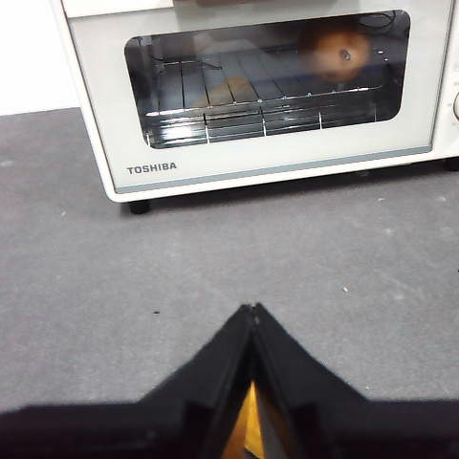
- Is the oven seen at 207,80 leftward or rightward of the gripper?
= left
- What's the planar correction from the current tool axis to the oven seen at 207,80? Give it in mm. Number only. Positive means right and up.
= [-36, 61]
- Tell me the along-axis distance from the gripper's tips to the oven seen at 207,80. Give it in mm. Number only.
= 260
